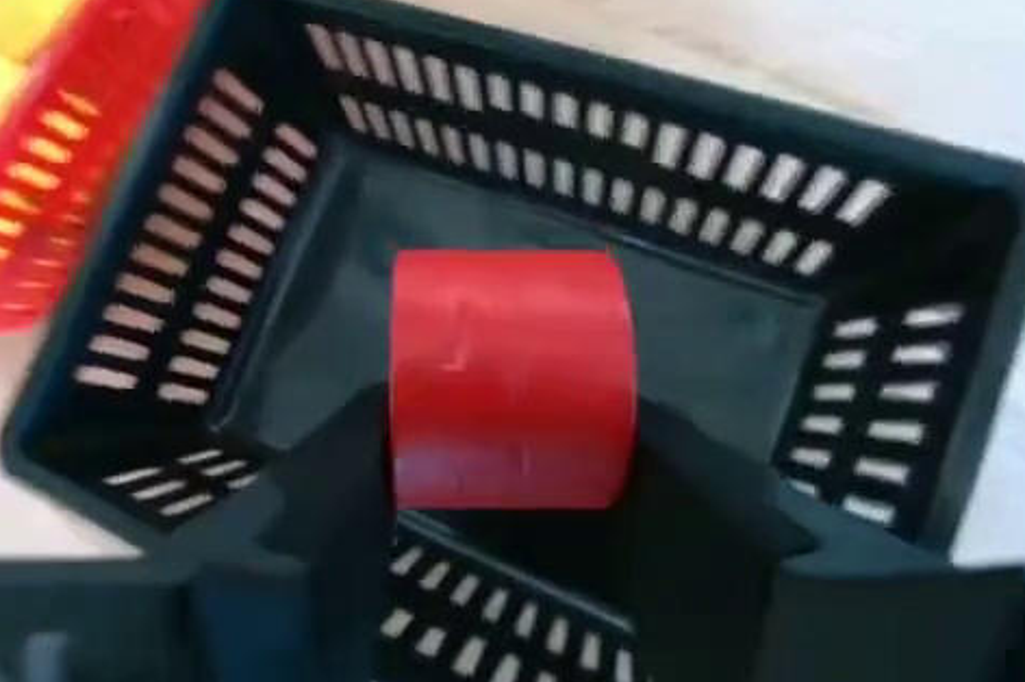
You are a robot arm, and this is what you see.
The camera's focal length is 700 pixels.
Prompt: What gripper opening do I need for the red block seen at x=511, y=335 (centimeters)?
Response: roughly 3.0 centimeters

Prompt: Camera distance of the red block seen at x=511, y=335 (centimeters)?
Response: roughly 8.7 centimeters

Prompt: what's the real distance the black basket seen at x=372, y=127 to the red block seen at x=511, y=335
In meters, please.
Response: roughly 0.114 meters

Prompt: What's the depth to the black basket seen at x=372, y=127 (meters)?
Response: roughly 0.186 meters

